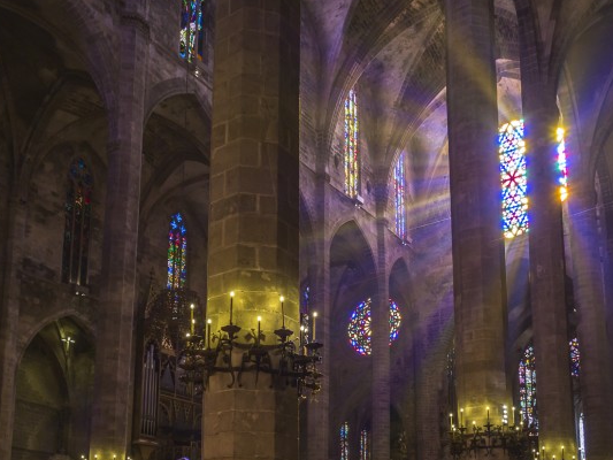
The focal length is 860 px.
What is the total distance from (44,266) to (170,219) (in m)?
6.63

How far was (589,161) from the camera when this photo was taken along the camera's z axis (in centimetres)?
3038

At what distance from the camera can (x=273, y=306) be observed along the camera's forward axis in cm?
967

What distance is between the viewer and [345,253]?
38458mm

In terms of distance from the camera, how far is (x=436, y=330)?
39.7 m

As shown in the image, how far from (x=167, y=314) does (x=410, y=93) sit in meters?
14.5

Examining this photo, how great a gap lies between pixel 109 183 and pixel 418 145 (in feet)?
69.7

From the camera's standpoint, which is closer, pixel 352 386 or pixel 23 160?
pixel 23 160

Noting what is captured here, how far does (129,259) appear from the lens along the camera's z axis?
21.6 metres

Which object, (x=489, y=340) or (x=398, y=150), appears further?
(x=398, y=150)

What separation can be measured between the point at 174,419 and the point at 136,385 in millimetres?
2185

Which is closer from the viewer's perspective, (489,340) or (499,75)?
(489,340)

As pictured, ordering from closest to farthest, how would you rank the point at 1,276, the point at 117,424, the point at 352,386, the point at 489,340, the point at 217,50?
1. the point at 217,50
2. the point at 489,340
3. the point at 117,424
4. the point at 1,276
5. the point at 352,386

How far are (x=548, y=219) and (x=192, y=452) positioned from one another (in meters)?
15.0

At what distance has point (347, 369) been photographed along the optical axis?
1593 inches

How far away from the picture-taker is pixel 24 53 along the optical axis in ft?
85.9

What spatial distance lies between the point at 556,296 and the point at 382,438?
38.1 feet

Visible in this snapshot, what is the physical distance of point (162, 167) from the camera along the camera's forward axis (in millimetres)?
31481

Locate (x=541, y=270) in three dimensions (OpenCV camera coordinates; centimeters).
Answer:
(642, 113, 2365)

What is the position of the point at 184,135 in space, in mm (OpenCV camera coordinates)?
(-4157, -3218, 29254)

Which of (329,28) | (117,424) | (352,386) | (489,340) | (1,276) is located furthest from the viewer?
(352,386)

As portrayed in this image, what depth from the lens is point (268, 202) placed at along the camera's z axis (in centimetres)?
997

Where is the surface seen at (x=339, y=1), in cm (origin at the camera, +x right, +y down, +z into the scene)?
(122, -843, 3221)
